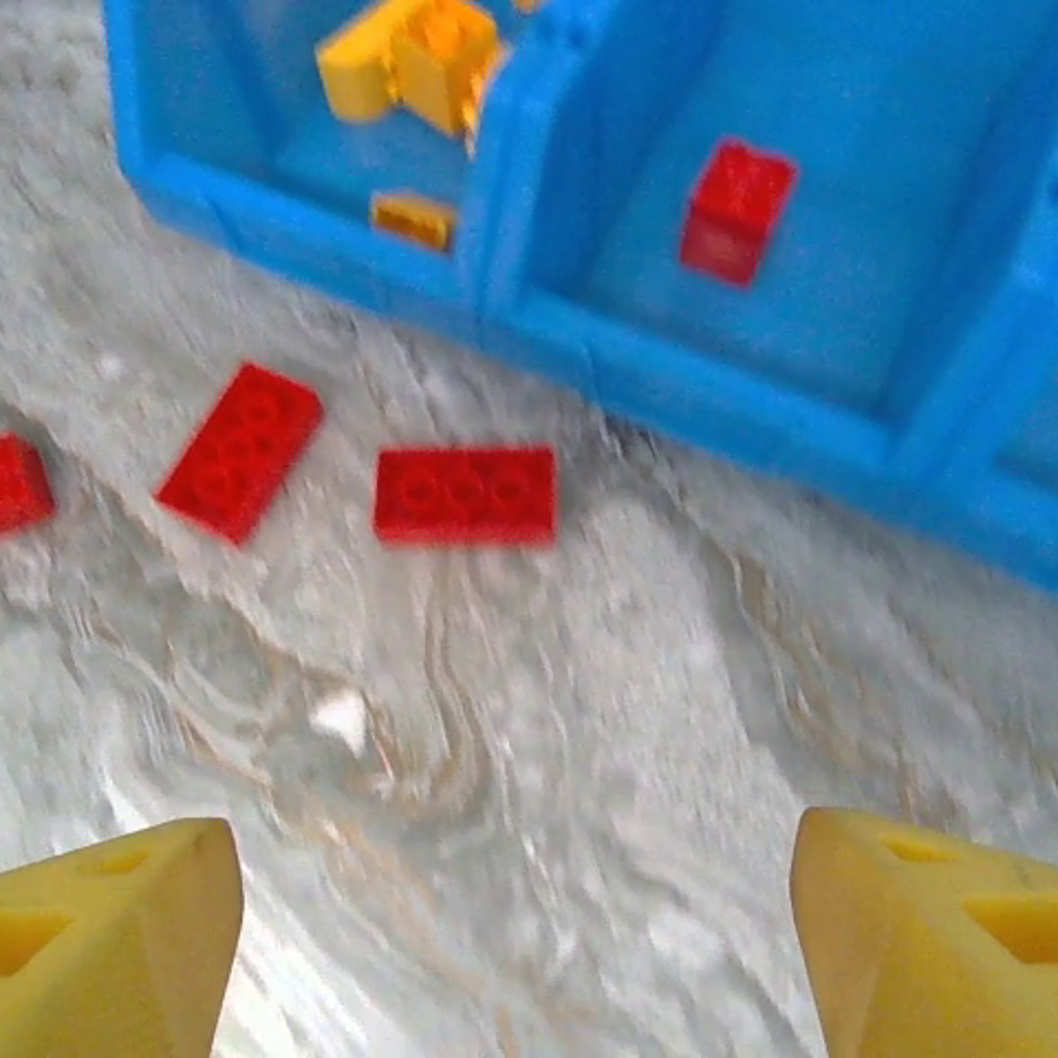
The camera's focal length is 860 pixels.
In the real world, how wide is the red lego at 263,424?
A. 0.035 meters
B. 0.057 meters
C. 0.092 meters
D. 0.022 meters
A

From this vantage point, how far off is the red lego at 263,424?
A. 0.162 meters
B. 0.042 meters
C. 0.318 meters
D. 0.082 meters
C

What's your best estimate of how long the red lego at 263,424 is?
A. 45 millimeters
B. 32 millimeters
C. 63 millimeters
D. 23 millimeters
C

